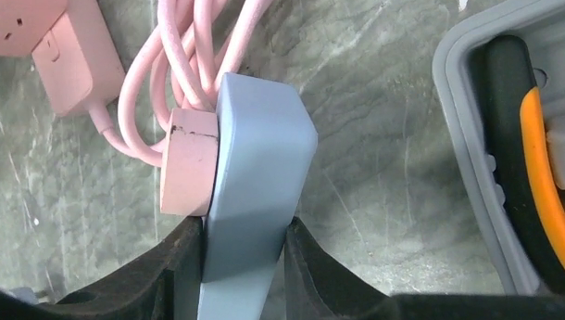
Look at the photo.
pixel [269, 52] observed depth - 18.8 centimetres.
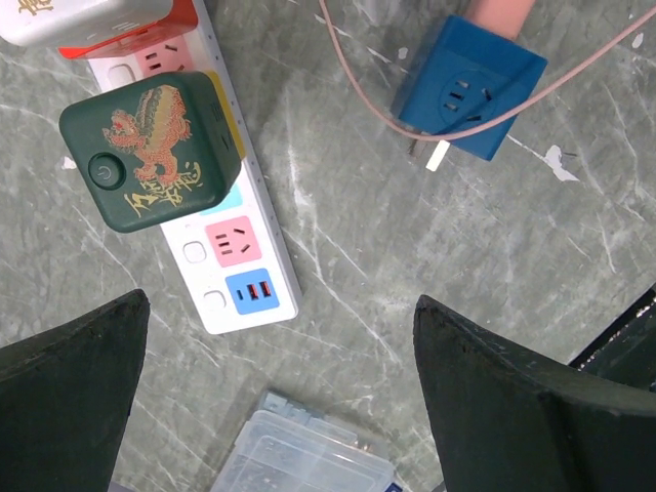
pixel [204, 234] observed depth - 31.4 centimetres.
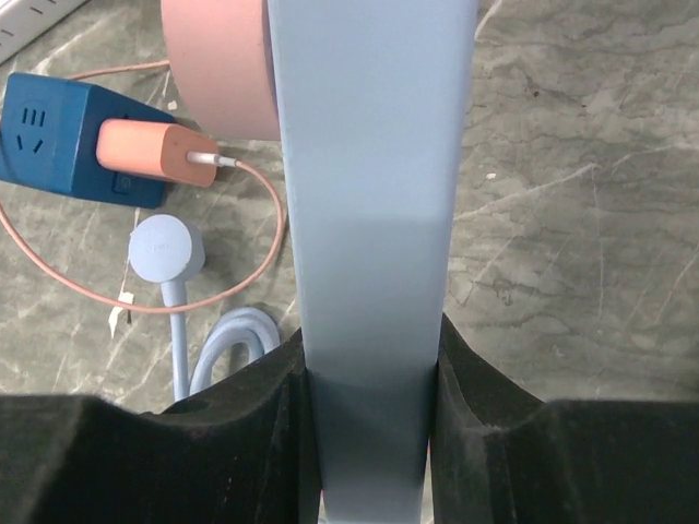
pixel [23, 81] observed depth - 26.6 centimetres.
